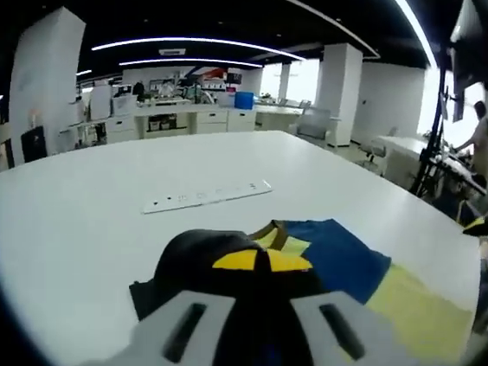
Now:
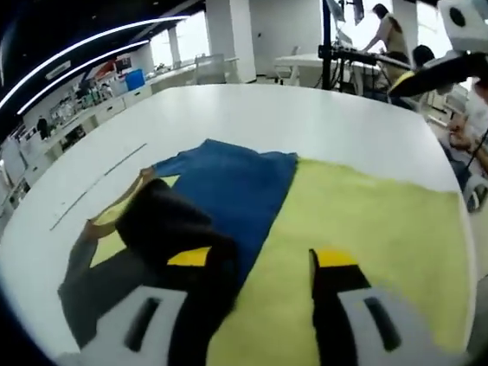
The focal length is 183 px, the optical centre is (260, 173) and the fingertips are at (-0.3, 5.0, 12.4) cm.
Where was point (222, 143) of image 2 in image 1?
[343, 228]
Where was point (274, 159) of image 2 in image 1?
[379, 259]
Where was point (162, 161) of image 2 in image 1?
[292, 221]
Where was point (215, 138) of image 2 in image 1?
[338, 221]
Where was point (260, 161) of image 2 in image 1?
[369, 255]
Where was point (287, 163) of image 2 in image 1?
[386, 264]
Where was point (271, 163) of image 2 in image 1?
[377, 261]
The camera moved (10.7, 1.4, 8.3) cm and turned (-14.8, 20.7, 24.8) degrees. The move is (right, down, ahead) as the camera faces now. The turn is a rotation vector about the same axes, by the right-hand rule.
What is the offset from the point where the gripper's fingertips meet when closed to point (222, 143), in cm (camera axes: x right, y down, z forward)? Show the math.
In image 1: (343, 228)
Lens distortion: too large to triangulate
Depth ≈ 26.9 cm
Right of the camera ≈ -5.7 cm
Down from the camera ≈ -4.6 cm
From the fingertips = (right, down, depth) − fingertips = (-5.7, -4.6, 26.9) − (-0.3, 5.0, 12.4) = (-5.4, -9.6, 14.5) cm
Between the fingers? no
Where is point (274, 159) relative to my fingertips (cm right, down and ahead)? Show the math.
In image 1: (379, 259)
Lens distortion: too large to triangulate
Depth ≈ 21.8 cm
Right of the camera = (x − centre x) × depth / focal length = (274 − 260) × 21.8 / 183 = 1.7 cm
Down from the camera = (y − centre y) × depth / focal length = (159 − 173) × 21.8 / 183 = -1.7 cm
From the fingertips = (right, down, depth) − fingertips = (1.7, -1.7, 21.8) − (-0.3, 5.0, 12.4) = (2.0, -6.7, 9.4) cm
Between the fingers? no
